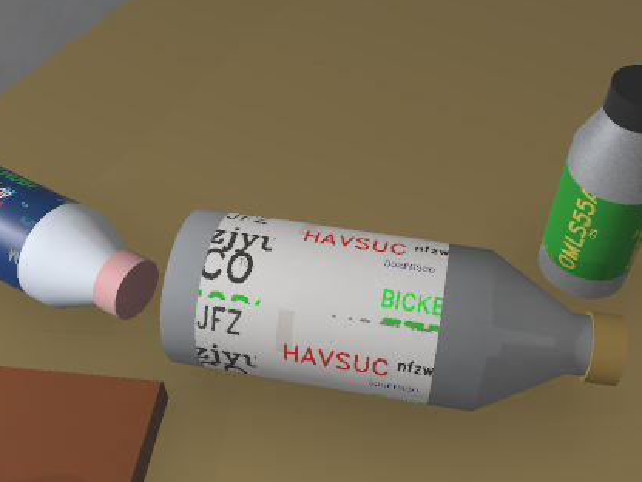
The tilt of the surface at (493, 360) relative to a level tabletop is 61 degrees.
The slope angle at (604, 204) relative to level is 90 degrees.
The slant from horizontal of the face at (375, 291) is 21 degrees.
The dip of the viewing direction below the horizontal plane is 49 degrees.
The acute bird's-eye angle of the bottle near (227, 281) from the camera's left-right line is 12 degrees.
